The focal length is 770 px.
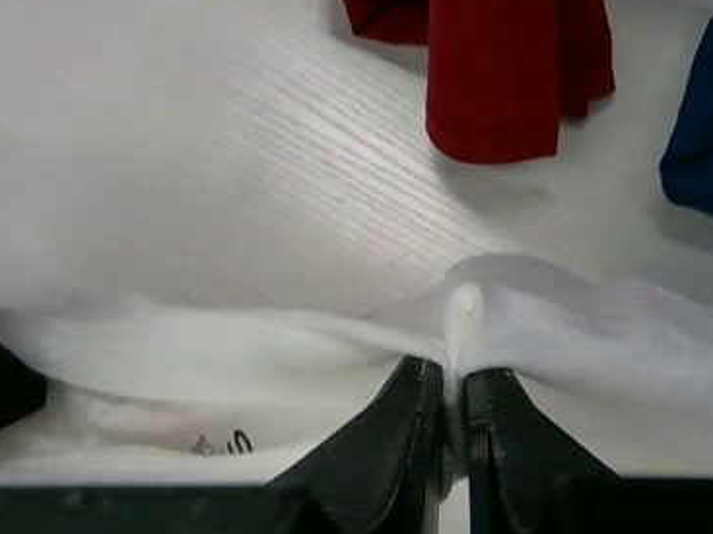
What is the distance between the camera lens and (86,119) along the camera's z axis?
1.324 ft

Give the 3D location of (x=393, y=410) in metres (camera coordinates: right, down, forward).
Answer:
(0.005, 0.020, 0.107)

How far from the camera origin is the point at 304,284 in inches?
14.36

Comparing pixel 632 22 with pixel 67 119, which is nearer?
pixel 632 22

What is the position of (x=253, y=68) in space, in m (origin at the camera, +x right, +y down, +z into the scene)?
(-0.051, -0.101, 0.396)

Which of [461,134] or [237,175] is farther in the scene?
[237,175]

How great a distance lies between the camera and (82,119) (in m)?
0.404

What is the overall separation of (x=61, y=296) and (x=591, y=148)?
263 mm

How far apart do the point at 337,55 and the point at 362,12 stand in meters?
0.025

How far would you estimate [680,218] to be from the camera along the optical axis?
343 mm

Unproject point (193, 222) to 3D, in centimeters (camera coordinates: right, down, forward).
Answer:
(-7.7, -2.2, 38.1)

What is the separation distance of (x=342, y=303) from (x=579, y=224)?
11.7 centimetres

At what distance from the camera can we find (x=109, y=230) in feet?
1.269

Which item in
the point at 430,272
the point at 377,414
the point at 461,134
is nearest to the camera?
the point at 377,414

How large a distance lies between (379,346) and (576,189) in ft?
0.524

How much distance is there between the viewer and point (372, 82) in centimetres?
38.4

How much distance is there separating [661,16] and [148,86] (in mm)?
263

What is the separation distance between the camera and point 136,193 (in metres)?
0.389

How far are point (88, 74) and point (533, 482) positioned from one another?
1.263 feet

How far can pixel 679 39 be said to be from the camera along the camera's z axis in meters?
0.364

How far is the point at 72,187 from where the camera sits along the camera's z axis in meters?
0.395

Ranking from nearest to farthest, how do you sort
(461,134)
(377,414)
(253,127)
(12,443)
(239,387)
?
(377,414) → (239,387) → (12,443) → (461,134) → (253,127)
